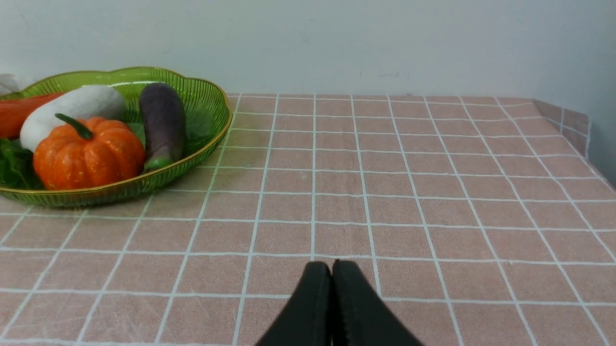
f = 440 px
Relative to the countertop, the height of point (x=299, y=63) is four centimetres.
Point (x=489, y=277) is zero centimetres above the countertop.
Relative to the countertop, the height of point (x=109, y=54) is five centimetres.
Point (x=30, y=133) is four centimetres above the countertop.
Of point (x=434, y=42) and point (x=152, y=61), point (x=434, y=42) is higher.
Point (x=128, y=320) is zero centimetres above the countertop.
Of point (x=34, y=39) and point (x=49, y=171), point (x=49, y=171) is lower.
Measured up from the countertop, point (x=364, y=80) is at two centimetres.
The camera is twenty-three centimetres above the countertop.
